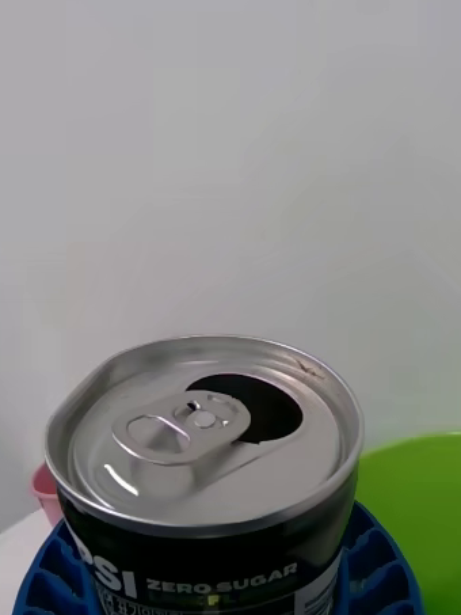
In camera coordinates, point x=328, y=308 has a depth of 40.1 centimeters.
In camera coordinates, point x=324, y=224 has a depth of 38.2 centimeters.
In camera coordinates, point x=431, y=25 has a depth of 30.3 centimeters.
In camera coordinates, point x=454, y=545 has a depth of 34.9 centimeters.
In camera coordinates, point x=384, y=398 has a depth of 39.5 centimeters.
In camera coordinates, point x=204, y=99 has a depth of 42.0 centimeters.
